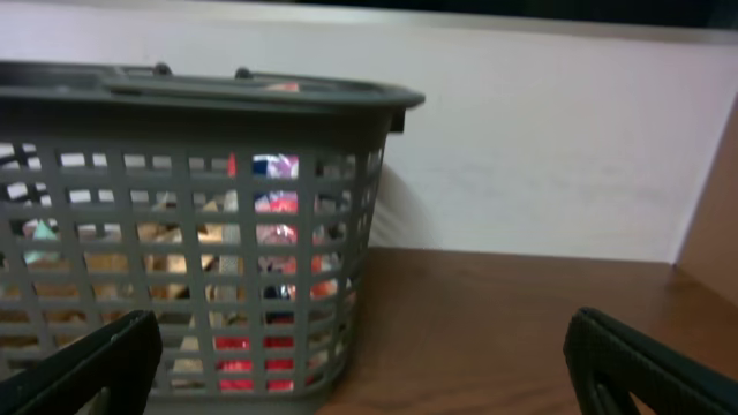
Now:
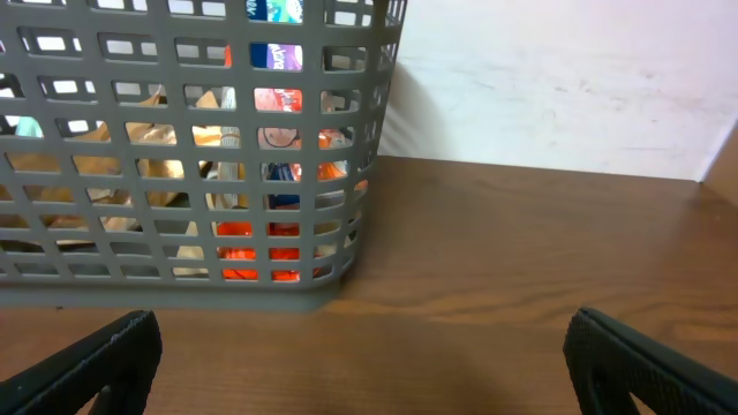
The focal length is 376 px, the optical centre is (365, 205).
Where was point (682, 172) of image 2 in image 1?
[656, 254]
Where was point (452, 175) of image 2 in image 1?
[439, 266]
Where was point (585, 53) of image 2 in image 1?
[551, 153]
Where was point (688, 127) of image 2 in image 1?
[653, 215]
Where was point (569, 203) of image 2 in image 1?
[551, 291]
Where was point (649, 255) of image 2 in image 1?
hidden
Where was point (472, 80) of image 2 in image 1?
[452, 178]
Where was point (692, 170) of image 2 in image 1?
[665, 252]
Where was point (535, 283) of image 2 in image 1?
[522, 379]
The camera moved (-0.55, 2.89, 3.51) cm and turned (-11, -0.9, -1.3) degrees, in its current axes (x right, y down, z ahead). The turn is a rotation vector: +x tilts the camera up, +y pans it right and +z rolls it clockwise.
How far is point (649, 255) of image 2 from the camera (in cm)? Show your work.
Same point in image 1: hidden, so can't triangulate
Depth ~ 43.3 cm
